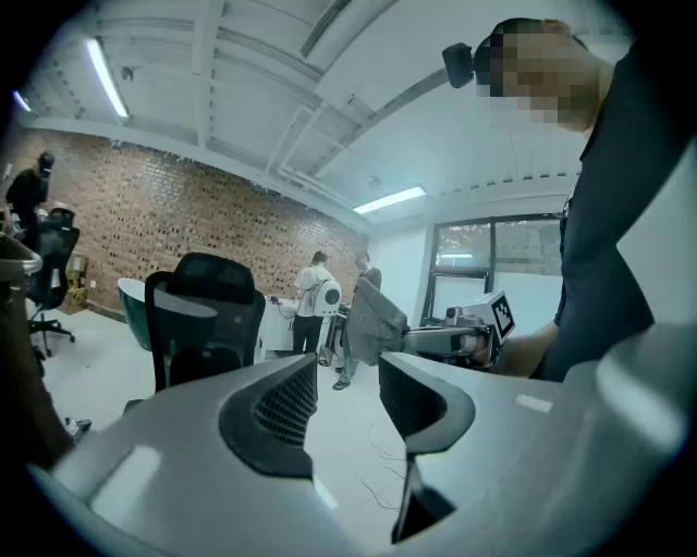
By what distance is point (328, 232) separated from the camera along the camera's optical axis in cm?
301.5

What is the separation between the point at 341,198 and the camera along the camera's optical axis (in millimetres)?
2590

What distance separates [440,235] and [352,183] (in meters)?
1.769

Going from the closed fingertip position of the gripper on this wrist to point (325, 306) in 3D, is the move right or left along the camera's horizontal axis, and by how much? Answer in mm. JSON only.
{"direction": "left", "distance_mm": 308}

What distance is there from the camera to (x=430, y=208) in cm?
250.1

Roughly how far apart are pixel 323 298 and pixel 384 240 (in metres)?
1.900

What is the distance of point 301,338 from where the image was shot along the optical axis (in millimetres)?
2086

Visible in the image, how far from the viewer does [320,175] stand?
86.90 inches

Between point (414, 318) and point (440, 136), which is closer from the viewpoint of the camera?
point (440, 136)

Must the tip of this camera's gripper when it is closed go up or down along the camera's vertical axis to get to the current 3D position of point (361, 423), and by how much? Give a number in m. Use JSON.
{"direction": "down", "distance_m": 1.370}

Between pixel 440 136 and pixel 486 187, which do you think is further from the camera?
pixel 486 187

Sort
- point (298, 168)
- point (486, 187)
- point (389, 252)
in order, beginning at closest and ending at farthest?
1. point (486, 187)
2. point (298, 168)
3. point (389, 252)

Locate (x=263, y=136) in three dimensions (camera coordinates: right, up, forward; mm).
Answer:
(-1151, 1870, 1637)

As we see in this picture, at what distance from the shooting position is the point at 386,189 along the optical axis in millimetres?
2467

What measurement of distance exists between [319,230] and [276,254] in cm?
90.6

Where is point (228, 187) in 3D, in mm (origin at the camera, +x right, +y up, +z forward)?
(-1772, 1306, 1905)

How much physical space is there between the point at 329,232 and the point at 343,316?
1573 mm

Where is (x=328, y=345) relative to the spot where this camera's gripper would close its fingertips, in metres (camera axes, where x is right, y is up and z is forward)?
(-0.397, -1.201, 2.744)

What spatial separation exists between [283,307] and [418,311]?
6.831ft

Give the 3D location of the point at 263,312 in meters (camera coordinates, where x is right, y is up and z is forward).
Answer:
(-0.432, -0.180, 0.756)

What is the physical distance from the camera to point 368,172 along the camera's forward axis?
2138 millimetres

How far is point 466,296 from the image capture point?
2208mm

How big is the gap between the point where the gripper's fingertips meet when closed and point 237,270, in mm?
701

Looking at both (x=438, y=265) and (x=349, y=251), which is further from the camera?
(x=349, y=251)

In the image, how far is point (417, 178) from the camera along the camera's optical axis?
207.0cm

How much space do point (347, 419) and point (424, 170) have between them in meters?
3.067

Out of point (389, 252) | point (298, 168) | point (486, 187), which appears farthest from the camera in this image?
point (389, 252)
